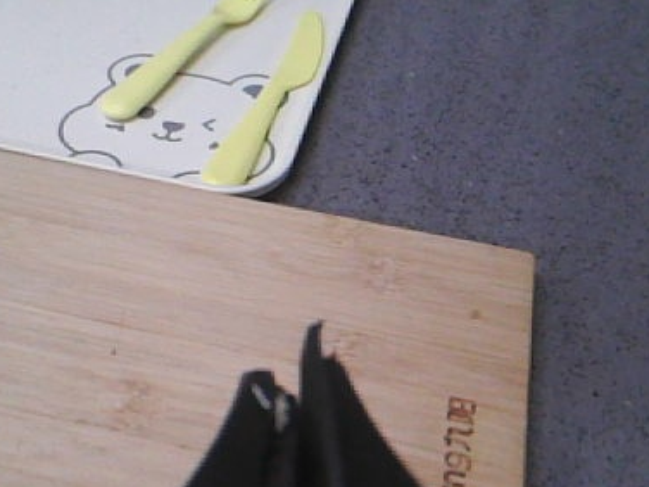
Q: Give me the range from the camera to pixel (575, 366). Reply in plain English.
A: Pixel (575, 366) lies at roughly 14.0 inches from the camera.
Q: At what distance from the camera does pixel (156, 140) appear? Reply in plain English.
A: The distance between the lens and pixel (156, 140) is 17.1 inches.
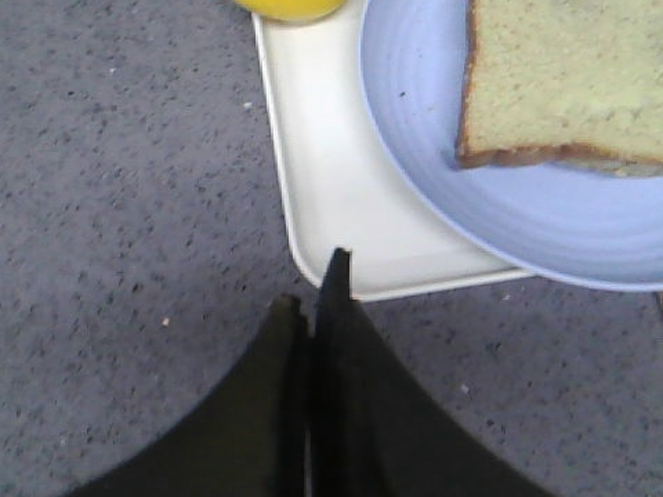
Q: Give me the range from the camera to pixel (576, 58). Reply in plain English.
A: Pixel (576, 58) lies at roughly 11.5 inches from the camera.
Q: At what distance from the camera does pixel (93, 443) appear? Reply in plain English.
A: The distance between the lens and pixel (93, 443) is 12.0 inches.
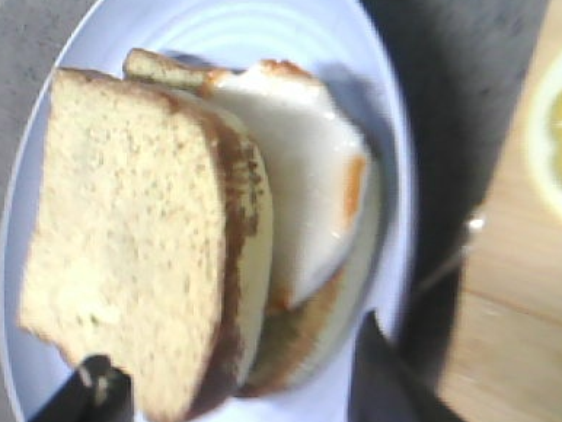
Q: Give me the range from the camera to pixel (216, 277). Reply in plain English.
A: Pixel (216, 277) lies at roughly 7.5 inches from the camera.
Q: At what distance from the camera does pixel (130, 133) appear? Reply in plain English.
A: The distance between the lens and pixel (130, 133) is 8.8 inches.
